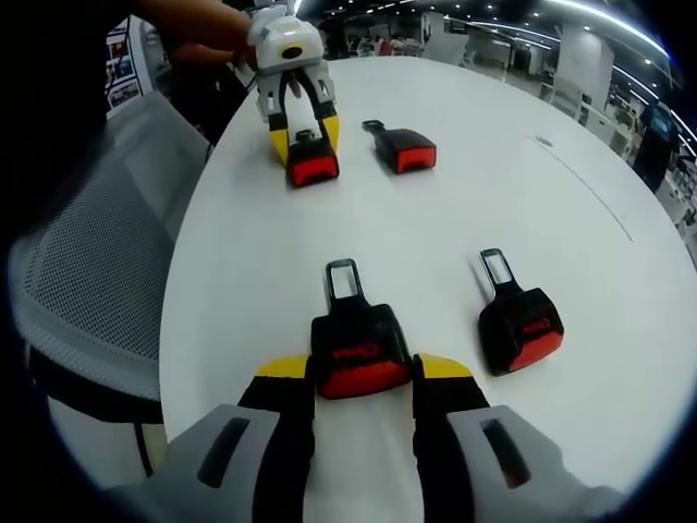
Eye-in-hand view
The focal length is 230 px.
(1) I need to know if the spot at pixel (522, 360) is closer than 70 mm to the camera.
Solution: no
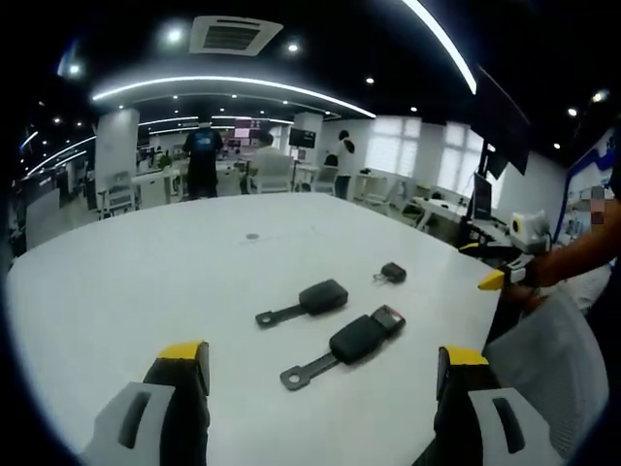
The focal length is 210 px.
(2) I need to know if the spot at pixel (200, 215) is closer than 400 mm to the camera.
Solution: no
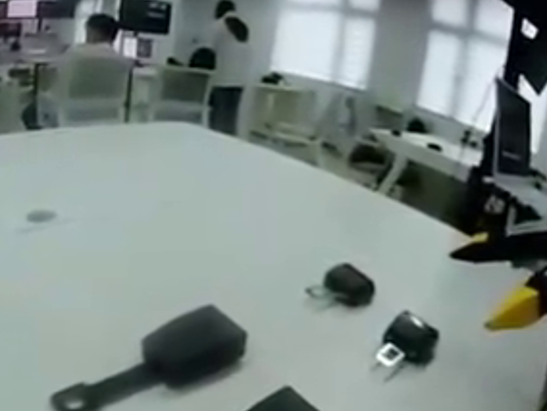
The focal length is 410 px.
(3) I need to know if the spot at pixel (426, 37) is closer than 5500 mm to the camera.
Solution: yes
